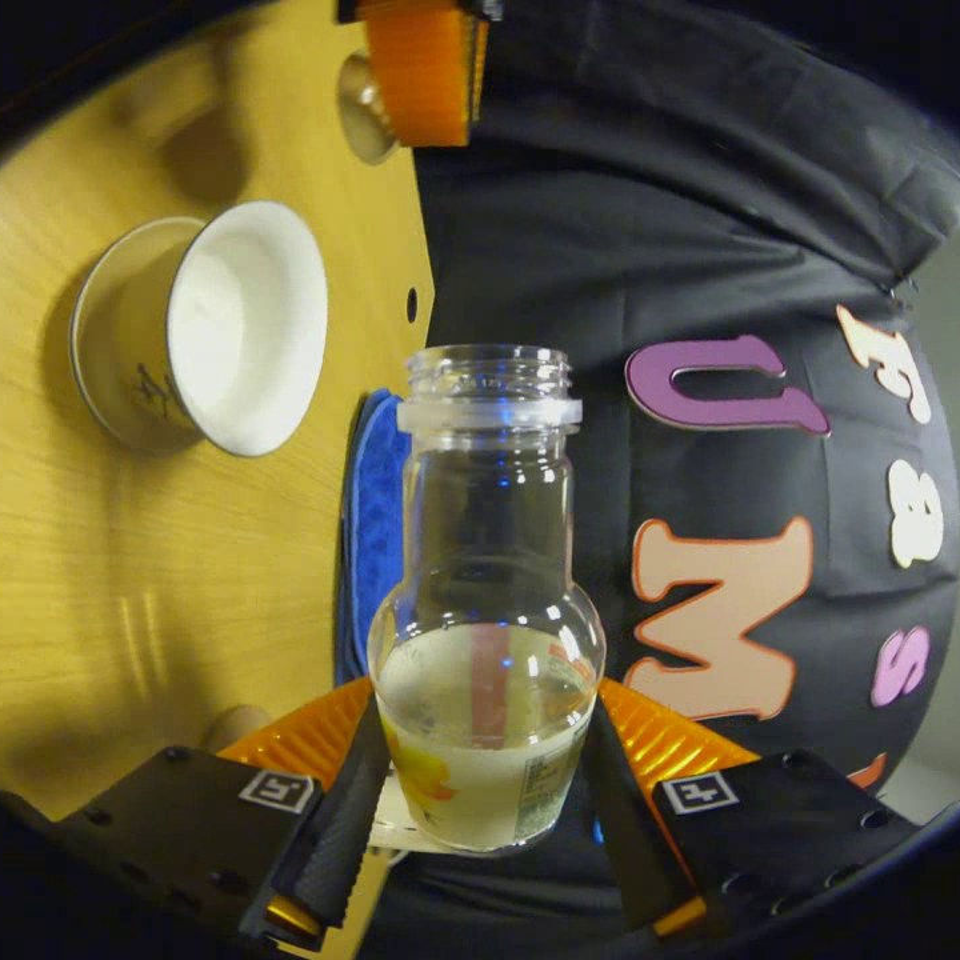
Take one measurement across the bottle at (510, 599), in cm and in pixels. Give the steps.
Physical span ≈ 5.1 cm
Edge pixels: (387, 599), (588, 599)
Apparent span = 588 - 387 = 201 px
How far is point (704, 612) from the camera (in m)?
0.52
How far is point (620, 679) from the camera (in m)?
0.51
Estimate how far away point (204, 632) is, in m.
0.16
